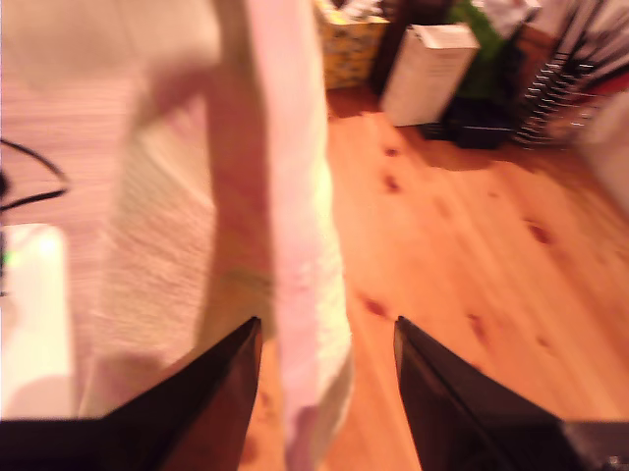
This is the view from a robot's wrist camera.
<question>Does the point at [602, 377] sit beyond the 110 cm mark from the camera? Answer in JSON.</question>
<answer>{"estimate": false}</answer>
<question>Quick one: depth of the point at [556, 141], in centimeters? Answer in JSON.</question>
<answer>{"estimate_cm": 84.1}</answer>
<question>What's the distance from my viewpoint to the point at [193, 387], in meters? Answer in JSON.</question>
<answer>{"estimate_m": 0.090}</answer>
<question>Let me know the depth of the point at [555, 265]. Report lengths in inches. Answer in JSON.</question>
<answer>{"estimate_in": 26.2}</answer>
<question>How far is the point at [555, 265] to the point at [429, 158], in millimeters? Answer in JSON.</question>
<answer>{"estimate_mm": 252}</answer>
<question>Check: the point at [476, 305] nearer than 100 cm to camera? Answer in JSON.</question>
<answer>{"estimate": true}</answer>
